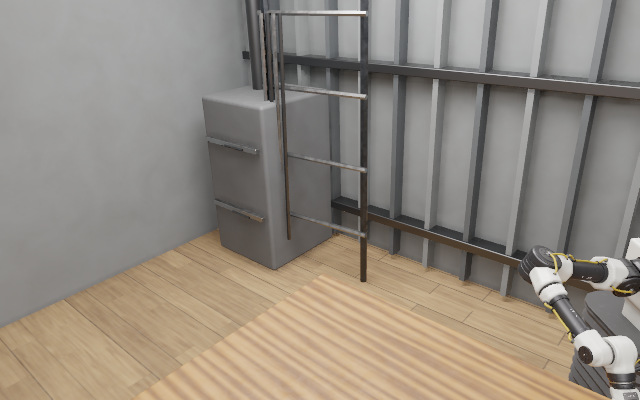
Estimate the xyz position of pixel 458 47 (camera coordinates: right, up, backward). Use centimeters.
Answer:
(90.9, 100.0, -323.0)

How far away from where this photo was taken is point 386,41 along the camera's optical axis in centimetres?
357.0

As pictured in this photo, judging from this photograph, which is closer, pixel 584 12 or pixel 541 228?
pixel 584 12

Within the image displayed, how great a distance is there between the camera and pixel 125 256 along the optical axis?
404.1cm

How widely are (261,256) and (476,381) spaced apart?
2.529m

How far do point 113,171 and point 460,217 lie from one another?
265.2cm

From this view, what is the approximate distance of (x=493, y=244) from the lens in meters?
3.503

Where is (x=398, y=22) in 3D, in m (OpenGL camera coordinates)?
(0.532, 1.202, -3.335)

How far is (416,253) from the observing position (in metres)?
4.033

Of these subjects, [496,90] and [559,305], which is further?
[496,90]

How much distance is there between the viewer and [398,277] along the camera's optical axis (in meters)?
3.850

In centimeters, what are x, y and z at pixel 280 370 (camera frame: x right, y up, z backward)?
(-14.3, -61.9, -178.7)

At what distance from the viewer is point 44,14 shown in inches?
124.57

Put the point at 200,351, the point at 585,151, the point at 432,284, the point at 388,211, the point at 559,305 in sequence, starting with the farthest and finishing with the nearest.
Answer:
the point at 388,211
the point at 432,284
the point at 200,351
the point at 585,151
the point at 559,305

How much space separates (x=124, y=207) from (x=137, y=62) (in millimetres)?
1132

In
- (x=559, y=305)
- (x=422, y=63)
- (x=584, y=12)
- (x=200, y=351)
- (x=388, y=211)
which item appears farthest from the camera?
(x=388, y=211)

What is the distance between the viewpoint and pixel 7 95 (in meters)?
3.118

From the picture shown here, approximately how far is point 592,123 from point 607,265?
63.80 inches

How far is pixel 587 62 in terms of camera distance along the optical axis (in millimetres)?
2767

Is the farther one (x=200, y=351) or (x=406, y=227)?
(x=406, y=227)

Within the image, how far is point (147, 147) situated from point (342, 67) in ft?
5.493

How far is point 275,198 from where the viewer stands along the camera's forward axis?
3764 mm

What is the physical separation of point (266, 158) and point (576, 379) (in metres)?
2.394
